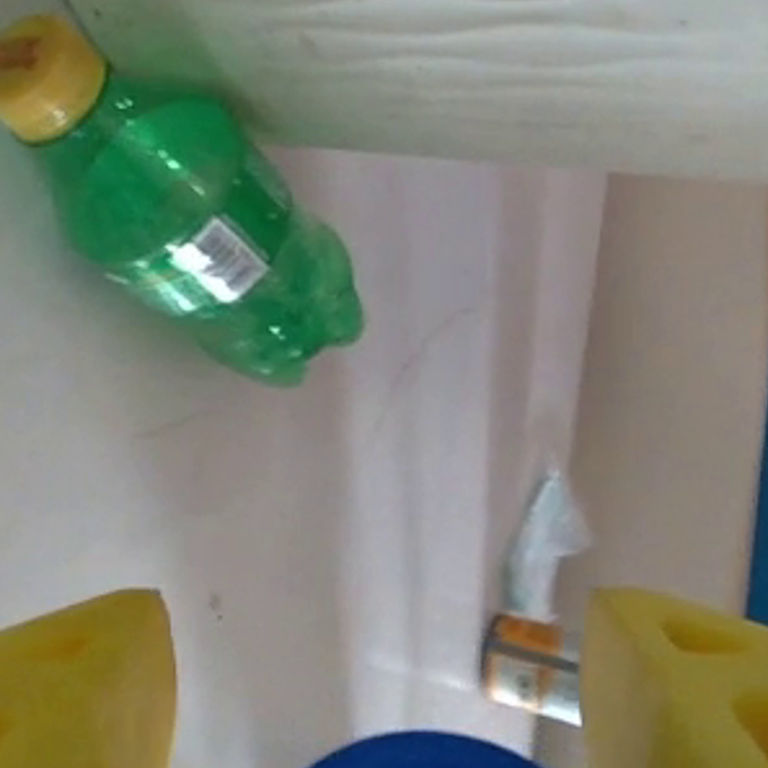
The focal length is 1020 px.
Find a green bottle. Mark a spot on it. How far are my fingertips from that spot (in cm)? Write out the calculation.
Where the fingertips would meet: pixel (375, 640), depth ≈ 9.4 cm
Green bottle: pixel (177, 205), depth ≈ 28.4 cm
Ahead = object depth − fingertip depth = 28.4 − 9.4 = 19.0 cm
Right of the fingertips ≈ -5.2 cm
Down from the fingertips ≈ -5.1 cm
Straight-line distance = √(ahead² + right² + down²) = √(19.0² + (-5.2)² + (-5.1)²) = 20.3 cm
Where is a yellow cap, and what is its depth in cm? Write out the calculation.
Position in the image: (42, 71)
Edges: (0, 36), (82, 118)
Span in the image = √((82 − 0)² + (118 − 36)²) = 116 px
Actual span ≈ 3.0 cm
Depth = focal length × actual span / span in the image = 1020 × 3.0 / 116 = 26.4 cm
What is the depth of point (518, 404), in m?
0.662
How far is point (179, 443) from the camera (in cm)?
37.2
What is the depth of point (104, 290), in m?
0.334
